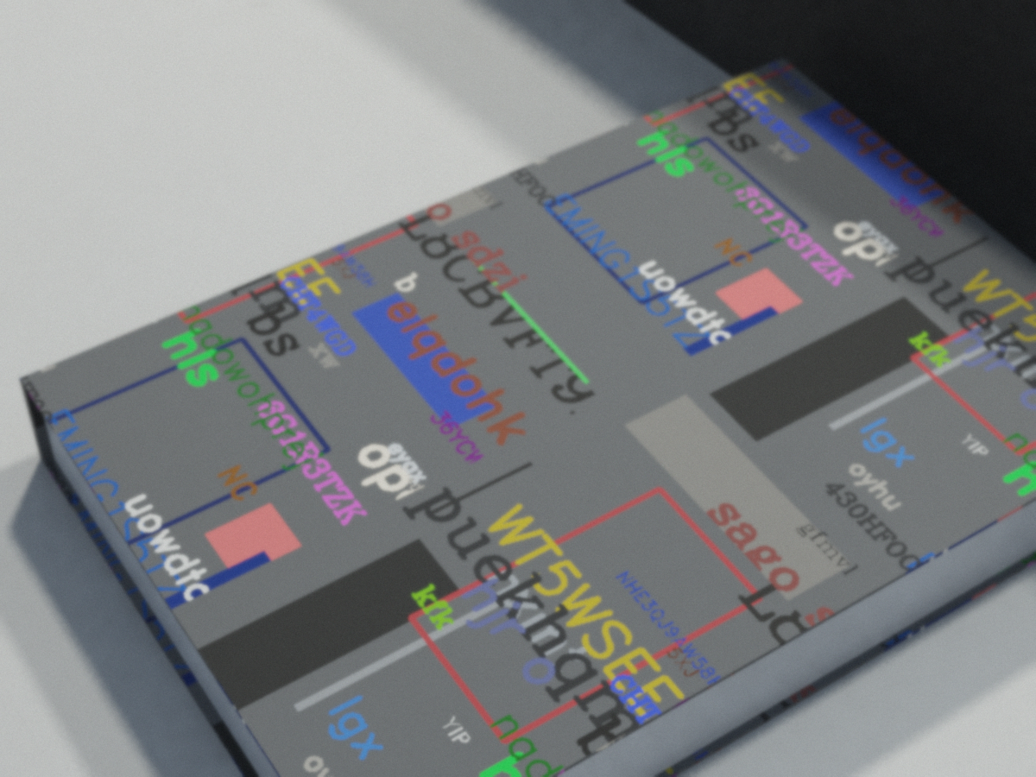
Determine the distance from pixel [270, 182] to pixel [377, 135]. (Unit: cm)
The estimated distance from pixel [377, 135] to pixel [270, 182] is 2.7 centimetres.
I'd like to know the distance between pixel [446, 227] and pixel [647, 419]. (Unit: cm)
The vector from pixel [446, 227] to pixel [647, 419] has a length of 6.0 centimetres.
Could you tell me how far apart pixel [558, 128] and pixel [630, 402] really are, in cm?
The direct distance between pixel [558, 128] and pixel [630, 402] works out to 10.5 centimetres.
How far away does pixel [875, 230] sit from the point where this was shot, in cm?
Pixel [875, 230] sits 35.2 centimetres from the camera.
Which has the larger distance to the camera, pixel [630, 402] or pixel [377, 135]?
Measured from the camera, the farther of pixel [630, 402] and pixel [377, 135] is pixel [377, 135].
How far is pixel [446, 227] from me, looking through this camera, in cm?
In camera coordinates, pixel [446, 227] has a depth of 35.0 centimetres.
